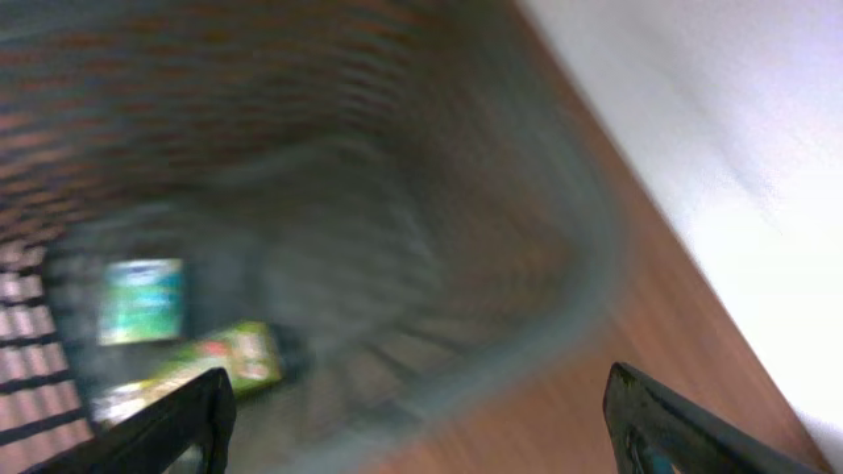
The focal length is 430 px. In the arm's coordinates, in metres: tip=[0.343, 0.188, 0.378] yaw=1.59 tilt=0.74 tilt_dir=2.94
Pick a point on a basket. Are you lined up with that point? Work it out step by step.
Basket: at (320, 145)
Going straight down, the gripper lands at: (350, 360)
Error right in the image ≈ -0.046 m
Error up in the image ≈ 0.236 m
Image right, in the arm's axes = (cos(yaw), sin(yaw)) = (cos(1.59), sin(1.59)) = (-0.019, 1.000)
Image up, in the arm's axes = (-sin(yaw), cos(yaw)) = (-1.000, -0.019)
Move = error right × image right + error up × image up = -0.046 × (-0.019, 1.000) + 0.236 × (-1.000, -0.019) = (-0.235, -0.050) m
Target = tip + move = (0.343, 0.188) + (-0.235, -0.050) = (0.108, 0.138) m
Distance to move = √((-0.235)² + (-0.050)²) = 0.240 m
Lined up (within 0.02 m)? 0.240 ≥ 0.02, so no
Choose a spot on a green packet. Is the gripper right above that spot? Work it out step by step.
Green packet: at (141, 308)
Going straight down, the gripper lands at: (350, 360)
Error right in the image ≈ -0.202 m
Error up in the image ≈ 0.047 m
Image right, in the arm's axes = (cos(yaw), sin(yaw)) = (cos(1.59), sin(1.59)) = (-0.019, 1.000)
Image up, in the arm's axes = (-sin(yaw), cos(yaw)) = (-1.000, -0.019)
Move = error right × image right + error up × image up = -0.202 × (-0.019, 1.000) + 0.047 × (-1.000, -0.019) = (-0.043, -0.203) m
Target = tip + move = (0.343, 0.188) + (-0.043, -0.203) = (0.300, -0.015) m
Distance to move = √((-0.043)² + (-0.203)²) = 0.208 m
Lined up (within 0.02 m)? 0.208 ≥ 0.02, so no
